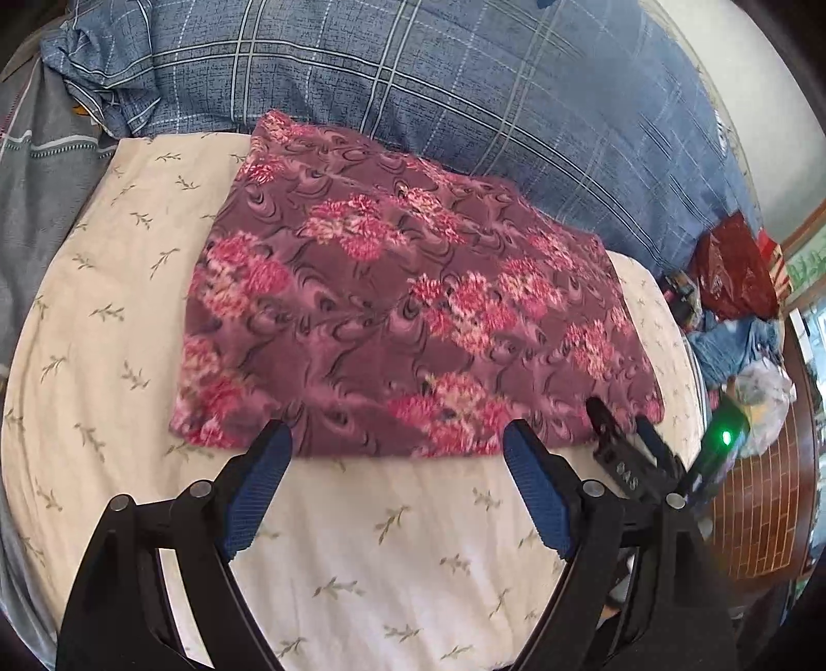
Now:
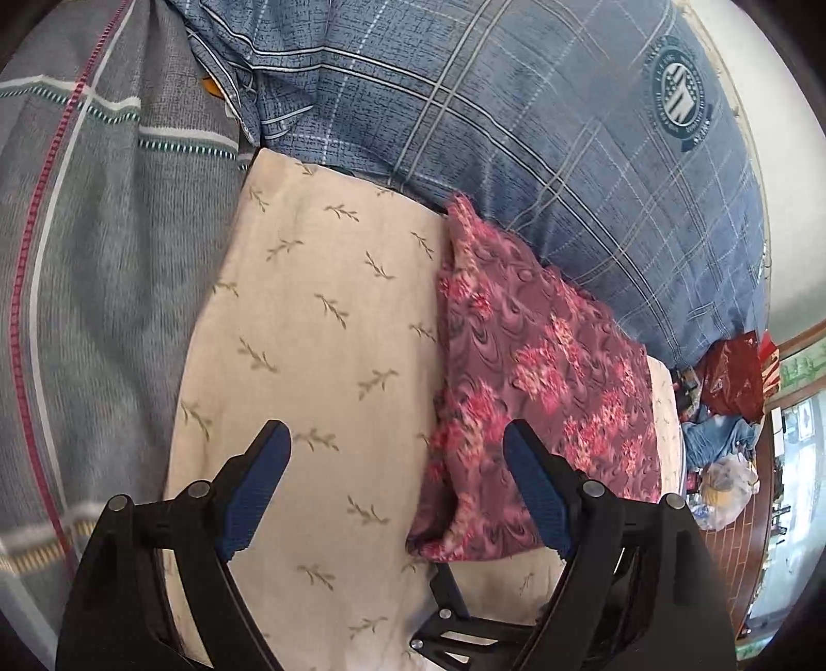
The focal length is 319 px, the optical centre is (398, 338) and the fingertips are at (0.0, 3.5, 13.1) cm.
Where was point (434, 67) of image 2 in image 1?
[233, 30]
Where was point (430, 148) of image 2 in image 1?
[253, 90]
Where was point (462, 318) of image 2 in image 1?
[237, 188]
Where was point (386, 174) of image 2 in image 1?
[231, 127]
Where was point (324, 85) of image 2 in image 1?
[162, 80]
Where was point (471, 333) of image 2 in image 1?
[244, 198]
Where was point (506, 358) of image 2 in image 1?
[292, 212]
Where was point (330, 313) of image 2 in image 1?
[141, 222]
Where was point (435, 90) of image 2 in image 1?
[238, 45]
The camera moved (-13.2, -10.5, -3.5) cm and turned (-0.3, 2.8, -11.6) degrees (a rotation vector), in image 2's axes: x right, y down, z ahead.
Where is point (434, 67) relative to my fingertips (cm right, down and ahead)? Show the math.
Same point in image 1: (233, 30)
Lens distortion: too large to triangulate
Depth ≈ 18.8 cm
Right of the camera ≈ 2.9 cm
Down from the camera ≈ -22.1 cm
Offset = (right, down, depth) - fingertips = (2.9, -22.1, 18.8) - (0.0, 3.5, 13.1) = (2.9, -25.6, 5.7) cm
Would closing now pinch that exact spot? no
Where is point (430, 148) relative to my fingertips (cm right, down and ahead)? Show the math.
Same point in image 1: (253, 90)
Lens distortion: too large to triangulate
Depth ≈ 24.9 cm
Right of the camera ≈ 2.9 cm
Down from the camera ≈ -17.1 cm
Offset = (right, down, depth) - fingertips = (2.9, -17.1, 24.9) - (0.0, 3.5, 13.1) = (2.9, -20.6, 11.8) cm
Would closing now pinch that exact spot? no
